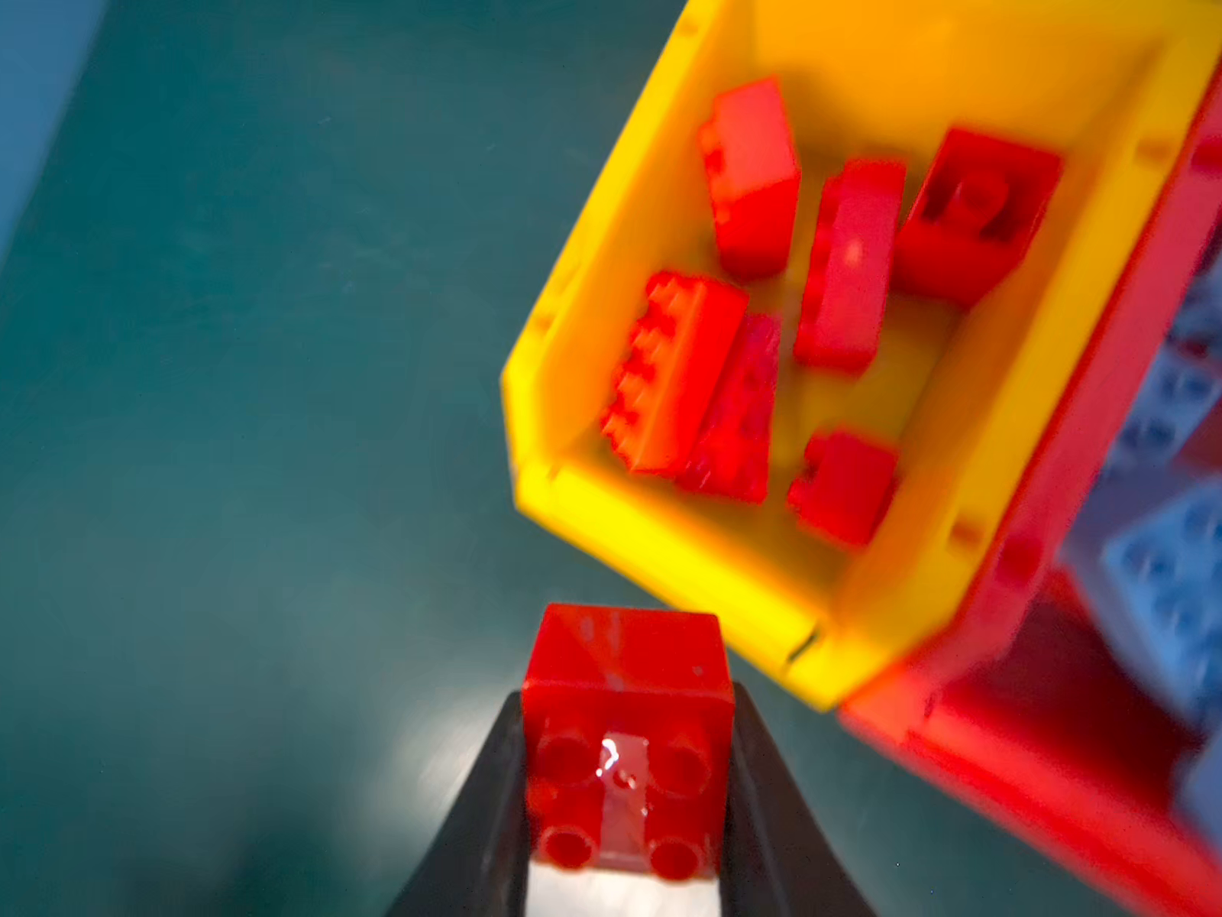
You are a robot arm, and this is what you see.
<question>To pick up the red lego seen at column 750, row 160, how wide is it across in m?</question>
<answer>0.027 m.</answer>
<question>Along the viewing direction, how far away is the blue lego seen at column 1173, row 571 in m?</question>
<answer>0.130 m.</answer>
